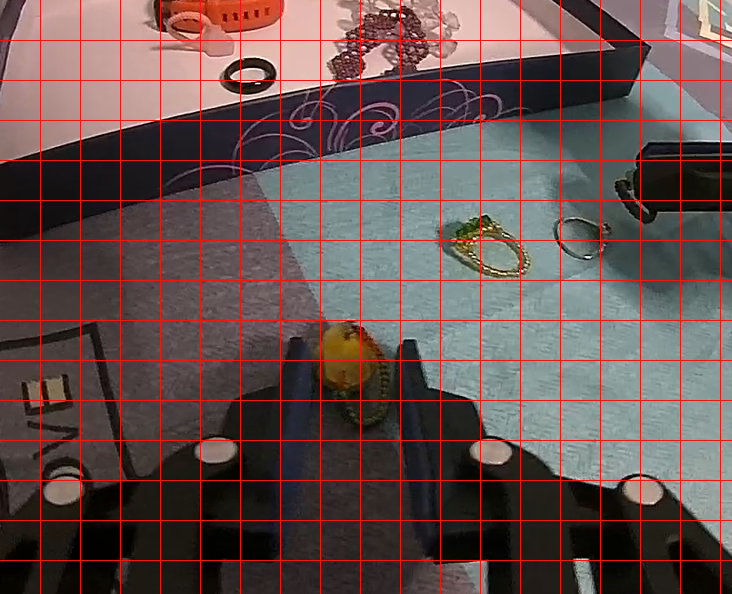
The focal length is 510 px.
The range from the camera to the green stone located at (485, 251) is 159 millimeters.
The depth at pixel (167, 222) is 151 millimeters.
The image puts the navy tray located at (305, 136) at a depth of 160 millimeters.
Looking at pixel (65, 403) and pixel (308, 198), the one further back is pixel (308, 198).
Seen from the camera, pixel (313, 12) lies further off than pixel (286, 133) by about 72 millimeters.
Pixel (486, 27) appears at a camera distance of 241 millimeters.
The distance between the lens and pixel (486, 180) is 176 millimeters.
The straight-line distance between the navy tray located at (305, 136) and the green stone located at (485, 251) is 71 millimeters.
